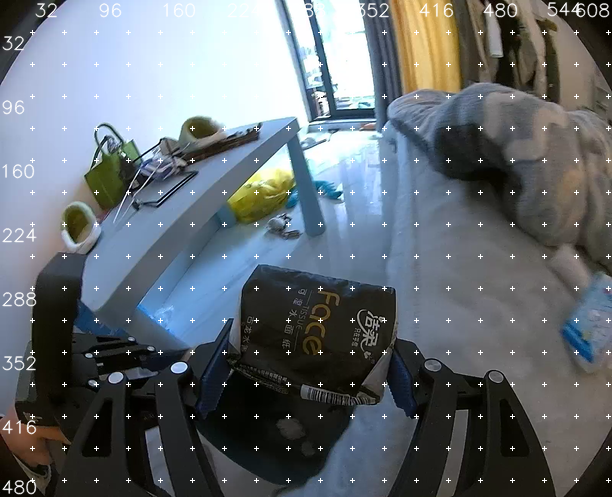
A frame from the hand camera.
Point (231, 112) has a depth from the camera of 107.5 cm.
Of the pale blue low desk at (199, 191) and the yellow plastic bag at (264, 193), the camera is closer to the pale blue low desk.
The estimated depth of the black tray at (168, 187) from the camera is 42.5 cm.
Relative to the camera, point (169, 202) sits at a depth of 37.7 cm.
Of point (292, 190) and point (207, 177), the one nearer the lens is point (207, 177).
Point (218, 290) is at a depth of 82.6 cm.
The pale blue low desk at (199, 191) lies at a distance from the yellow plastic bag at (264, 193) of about 68.6 cm.
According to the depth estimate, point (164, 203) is 38.3 cm from the camera.
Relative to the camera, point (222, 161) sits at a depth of 45.7 cm.
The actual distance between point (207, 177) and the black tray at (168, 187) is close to 10.3 cm.
